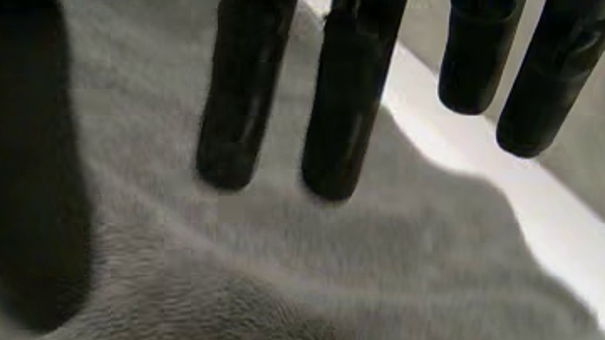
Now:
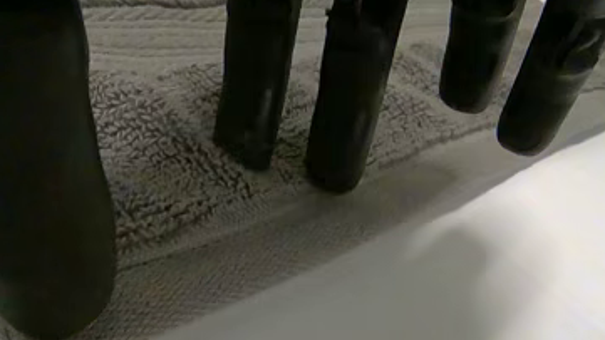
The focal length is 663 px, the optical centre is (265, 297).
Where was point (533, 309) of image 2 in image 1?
out of view
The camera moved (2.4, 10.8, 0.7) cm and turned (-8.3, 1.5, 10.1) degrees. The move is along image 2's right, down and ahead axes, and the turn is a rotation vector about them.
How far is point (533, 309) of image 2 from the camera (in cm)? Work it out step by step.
In image 1: out of view, so can't triangulate
Depth by eye ≈ 23.8 cm
